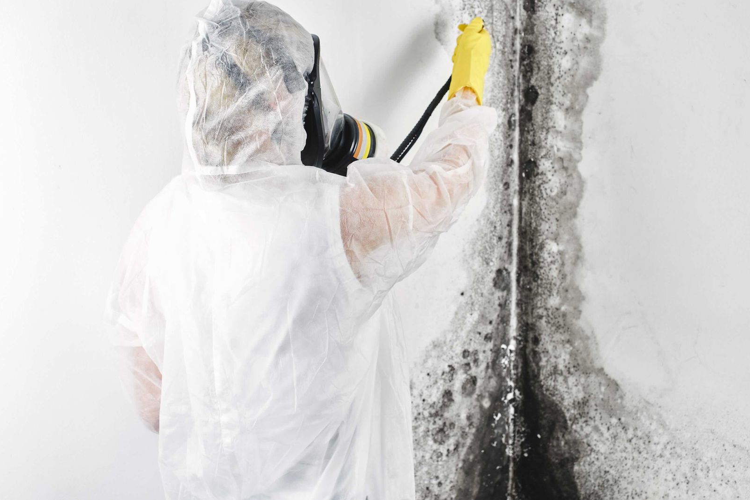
**Question:** Quick one: is the respirator mask located at (345, 128) under 1 foot wide? Reply YES or NO.
**Answer:** YES

**Question:** check: width of the black spray hose < 0.09 feet? Reply YES or NO.
**Answer:** YES

**Question:** How far away from the viewer does the respirator mask located at (345, 128) sit? Write numbers in words.
**Answer:** four feet

**Question:** I need the actual distance from the yellow rubber glove located at (470, 58) to the respirator mask located at (345, 128), not the on-screen one. Write numbers in words.
**Answer:** one foot

